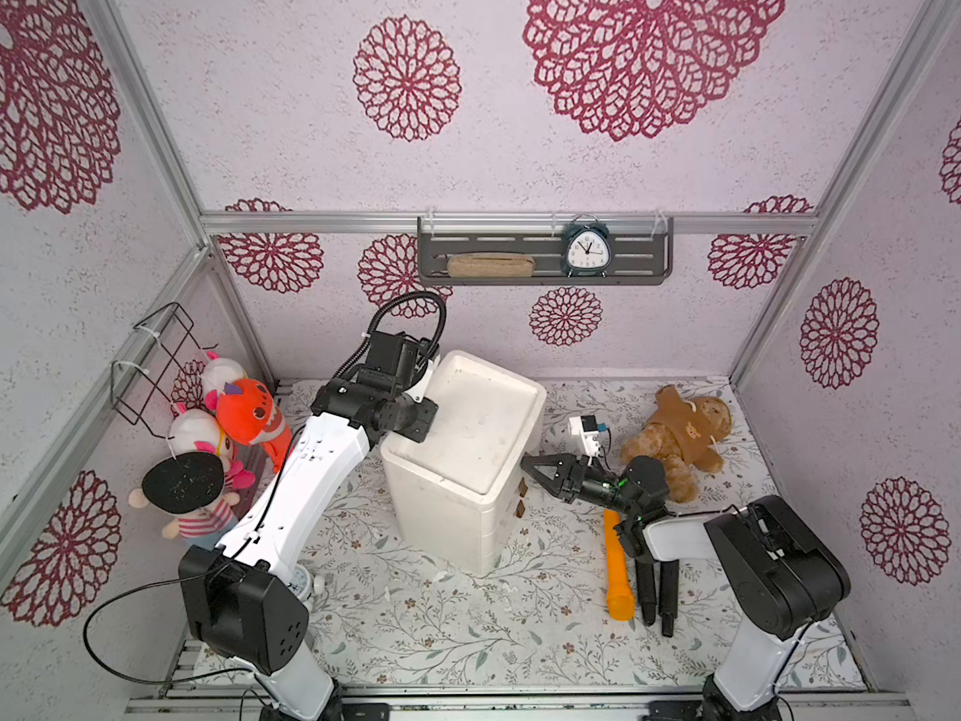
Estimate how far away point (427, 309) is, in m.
1.13
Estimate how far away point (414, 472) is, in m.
0.74
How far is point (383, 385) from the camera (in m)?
0.61
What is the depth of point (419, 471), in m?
0.74
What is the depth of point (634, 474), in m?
0.72
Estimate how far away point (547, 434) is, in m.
1.14
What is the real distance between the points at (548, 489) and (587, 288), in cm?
51.4
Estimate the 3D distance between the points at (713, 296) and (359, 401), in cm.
90.1
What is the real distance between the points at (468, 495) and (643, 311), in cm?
68.3
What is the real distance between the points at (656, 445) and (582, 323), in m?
0.35
